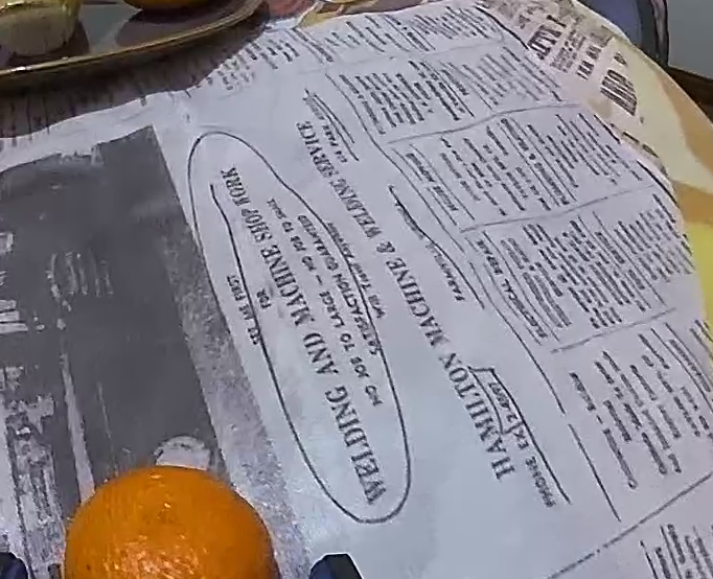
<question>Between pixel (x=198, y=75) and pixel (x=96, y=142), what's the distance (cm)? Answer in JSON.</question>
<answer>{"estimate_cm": 5}</answer>
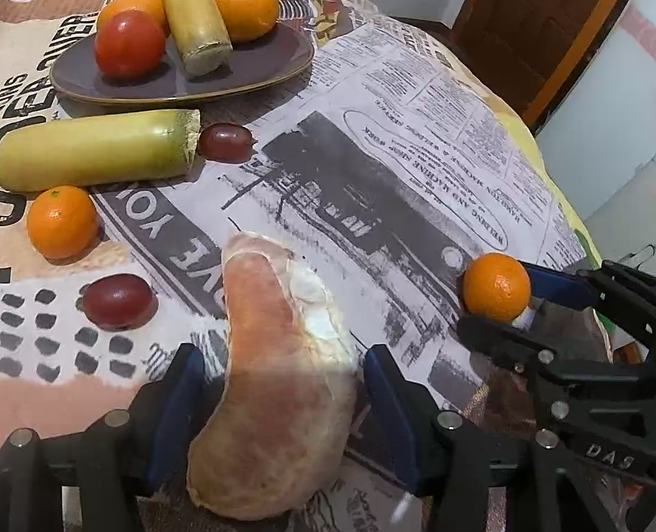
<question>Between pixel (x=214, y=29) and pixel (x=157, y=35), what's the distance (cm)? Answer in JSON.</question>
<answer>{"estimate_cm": 4}</answer>
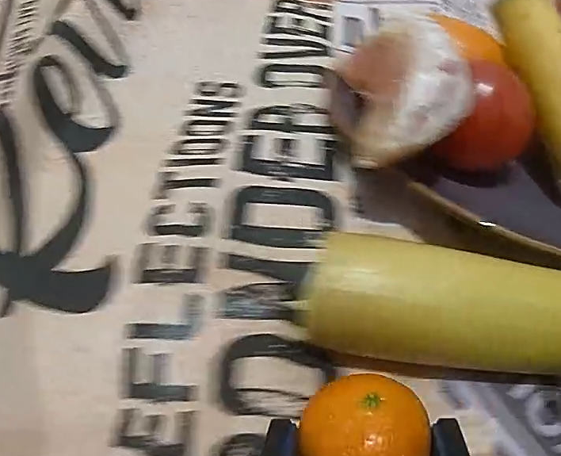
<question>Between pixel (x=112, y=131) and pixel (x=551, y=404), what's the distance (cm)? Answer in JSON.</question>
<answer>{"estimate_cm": 21}</answer>
